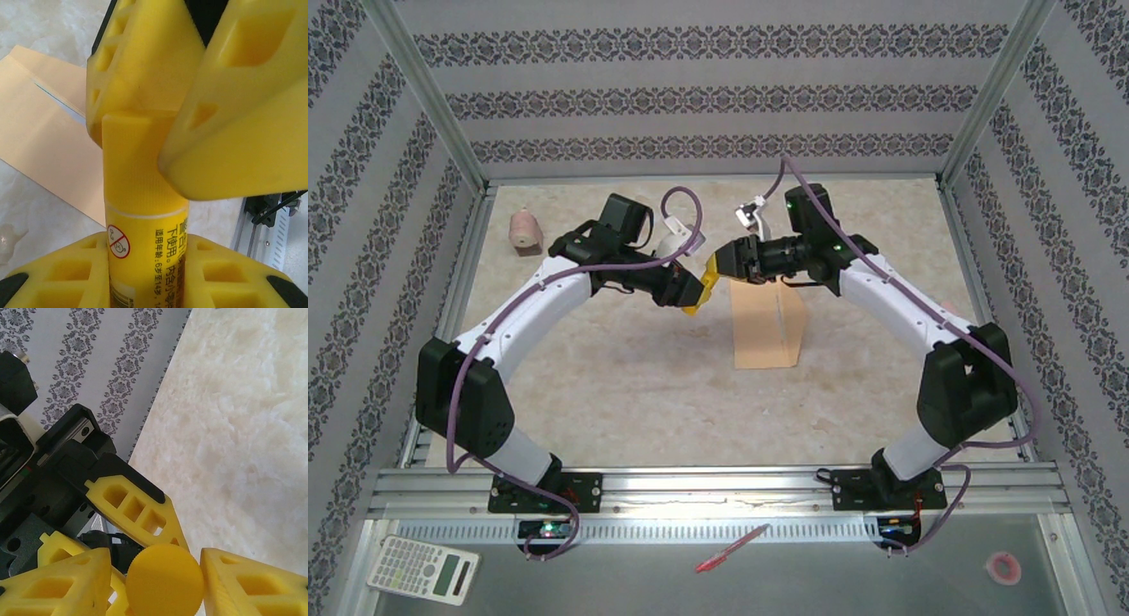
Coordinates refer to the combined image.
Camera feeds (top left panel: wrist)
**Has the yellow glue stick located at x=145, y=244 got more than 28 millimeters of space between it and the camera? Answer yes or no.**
Yes

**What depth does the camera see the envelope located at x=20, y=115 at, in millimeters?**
287

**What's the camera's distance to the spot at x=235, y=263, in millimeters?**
72

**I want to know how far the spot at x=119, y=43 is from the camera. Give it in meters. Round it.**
0.08

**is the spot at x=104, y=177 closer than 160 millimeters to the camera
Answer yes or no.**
Yes

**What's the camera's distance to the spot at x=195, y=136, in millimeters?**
47

